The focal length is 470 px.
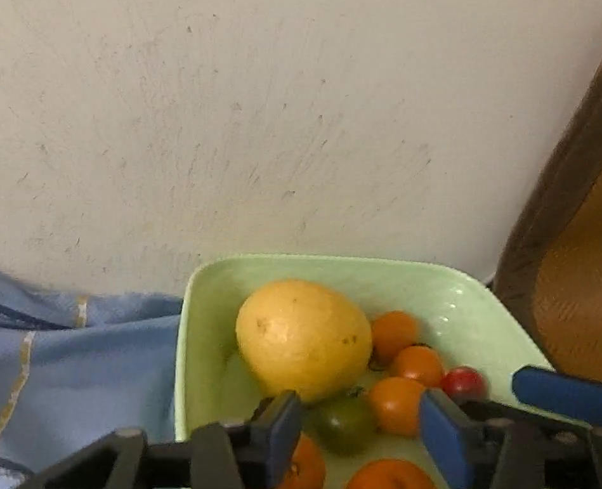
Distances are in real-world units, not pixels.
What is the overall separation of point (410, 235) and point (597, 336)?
6.55 inches

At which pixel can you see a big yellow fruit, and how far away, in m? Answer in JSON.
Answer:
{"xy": [303, 338], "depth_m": 0.198}

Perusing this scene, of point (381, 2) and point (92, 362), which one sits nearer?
point (381, 2)

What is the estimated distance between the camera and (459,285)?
26.8 centimetres

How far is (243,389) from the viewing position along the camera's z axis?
0.694 feet

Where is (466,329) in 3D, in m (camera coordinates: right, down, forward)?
(0.094, 0.048, 0.255)

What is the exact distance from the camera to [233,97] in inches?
8.10

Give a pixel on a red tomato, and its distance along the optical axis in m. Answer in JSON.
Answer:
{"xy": [462, 380], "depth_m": 0.225}

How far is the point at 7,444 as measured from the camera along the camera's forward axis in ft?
0.535

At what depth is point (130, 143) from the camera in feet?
0.675

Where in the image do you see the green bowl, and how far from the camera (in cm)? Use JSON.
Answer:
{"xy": [203, 300], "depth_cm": 22.7}

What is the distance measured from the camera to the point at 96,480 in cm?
7.9

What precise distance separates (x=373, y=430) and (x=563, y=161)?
186 millimetres

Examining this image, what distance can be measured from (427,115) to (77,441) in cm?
22.8

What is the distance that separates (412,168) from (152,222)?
13.8 centimetres

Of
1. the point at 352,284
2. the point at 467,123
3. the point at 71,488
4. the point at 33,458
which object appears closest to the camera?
the point at 71,488

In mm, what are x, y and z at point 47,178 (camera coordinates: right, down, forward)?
(-123, -34, 204)

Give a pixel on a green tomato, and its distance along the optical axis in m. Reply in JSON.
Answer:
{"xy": [346, 423], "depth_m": 0.199}

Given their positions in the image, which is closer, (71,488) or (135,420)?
(71,488)

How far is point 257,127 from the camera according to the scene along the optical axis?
21.7 cm

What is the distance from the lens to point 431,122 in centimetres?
23.3
